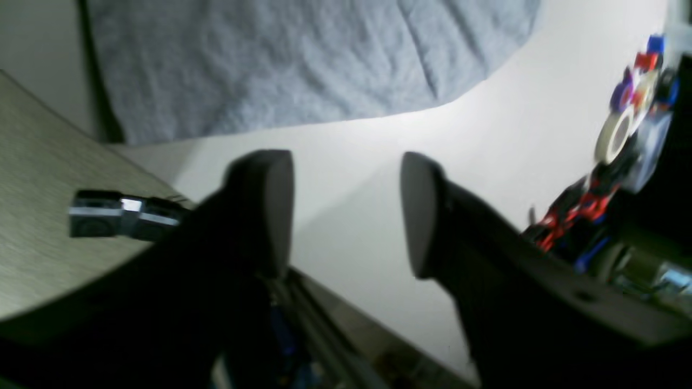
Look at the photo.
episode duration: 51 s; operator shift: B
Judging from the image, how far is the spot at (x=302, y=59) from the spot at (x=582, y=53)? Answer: roughly 47.3 centimetres
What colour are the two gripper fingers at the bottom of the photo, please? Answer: Black
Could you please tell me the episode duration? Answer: 51 s
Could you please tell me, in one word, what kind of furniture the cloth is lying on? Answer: Table
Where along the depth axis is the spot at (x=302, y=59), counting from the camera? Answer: roughly 19.7 centimetres
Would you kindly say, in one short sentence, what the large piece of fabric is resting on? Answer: The fabric is resting on the white tabletop.
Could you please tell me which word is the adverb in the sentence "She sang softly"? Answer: Softly
